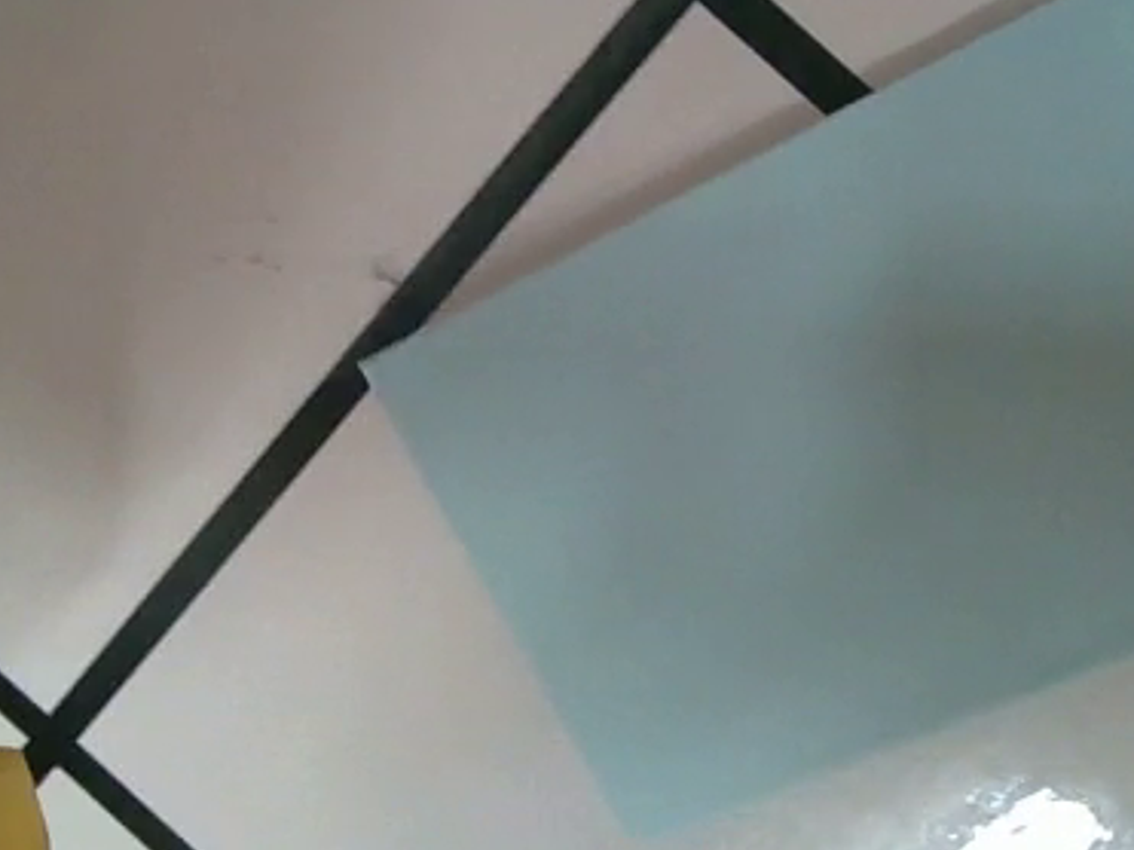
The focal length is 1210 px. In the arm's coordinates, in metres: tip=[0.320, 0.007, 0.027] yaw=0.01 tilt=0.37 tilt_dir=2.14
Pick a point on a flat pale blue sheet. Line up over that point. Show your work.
Flat pale blue sheet: pixel (894, 411)
Spot straight below the gripper: (652, 702)
Offset right in the image ≈ 0.021 m
Offset up in the image ≈ 0.028 m
Image right, in the arm's axes = (cos(yaw), sin(yaw)) = (cos(0.01), sin(0.01)) = (1.000, 0.010)
Image up, in the arm's axes = (-sin(yaw), cos(yaw)) = (-0.010, 1.000)
Move = offset right * image right + offset up * image up = 0.021 * (1.000, 0.010) + 0.028 * (-0.010, 1.000) = (0.021, 0.028) m
Target = tip + move = (0.320, 0.007) + (0.021, 0.028) = (0.341, 0.035) m
Length of the move = sqrt(0.021^2 + 0.028^2) = 0.035 m
Lined up to begin with (within 0.02 m)? 0.035 >= 0.02, so no
